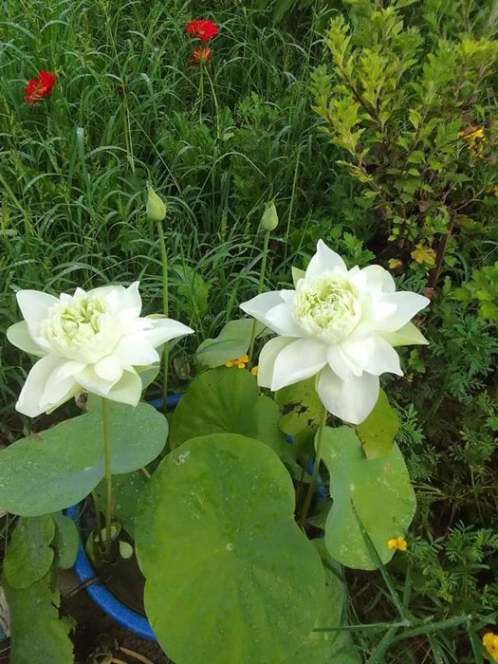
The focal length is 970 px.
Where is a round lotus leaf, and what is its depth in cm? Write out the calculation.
Pixel: (364, 500)
Edge pixels: (351, 428), (372, 568)
Apparent span = √((372 − 351)² + (568 − 428)²) = 142 px
Physical span ≈ 15.4 cm
Depth = focal length × physical span / apparent span = 970 × 15.4 / 142 = 105.2 cm
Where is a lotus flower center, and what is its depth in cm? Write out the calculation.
Pixel: (81, 329)
Edge pixels: (41, 325), (119, 334)
Apparent span = √((119 − 41)² + (334 − 325)²) = 79 px
Physical span ≈ 6.8 cm
Depth = focal length × physical span / apparent span = 970 × 6.8 / 79 = 83.5 cm
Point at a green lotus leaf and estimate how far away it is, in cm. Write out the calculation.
Pixel: (228, 410)
Edge pixels: (179, 402), (278, 419)
Apparent span = √((278 − 179)² + (419 − 402)²) = 100 px
Physical span ≈ 11.4 cm
Depth = focal length × physical span / apparent span = 970 × 11.4 / 100 = 110.6 cm
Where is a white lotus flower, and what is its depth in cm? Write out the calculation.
Pixel: (336, 333)
Edge pixels: (260, 356), (427, 303)
Apparent span = √((427 − 260)² + (356 − 303)²) = 175 px
Physical span ≈ 15.9 cm
Depth = focal length × physical span / apparent span = 970 × 15.9 / 175 = 88.1 cm
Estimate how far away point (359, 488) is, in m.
1.046
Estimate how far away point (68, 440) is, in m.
1.030
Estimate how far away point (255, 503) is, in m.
0.962
